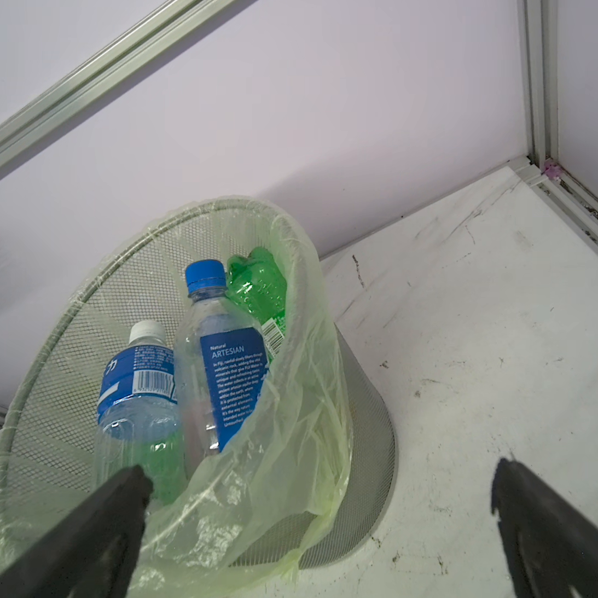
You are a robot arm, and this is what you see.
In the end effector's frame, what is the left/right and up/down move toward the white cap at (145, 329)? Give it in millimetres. left by 159 mm, down by 105 mm
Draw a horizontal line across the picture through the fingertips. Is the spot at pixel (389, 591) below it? yes
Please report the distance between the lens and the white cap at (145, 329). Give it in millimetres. 338 mm
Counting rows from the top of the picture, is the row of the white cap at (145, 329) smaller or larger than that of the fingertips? smaller
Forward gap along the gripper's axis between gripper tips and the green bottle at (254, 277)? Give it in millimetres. 229 mm
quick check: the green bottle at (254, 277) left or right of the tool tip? left
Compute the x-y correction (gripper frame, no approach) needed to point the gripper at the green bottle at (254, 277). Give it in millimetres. left by 56 mm, down by 60 mm
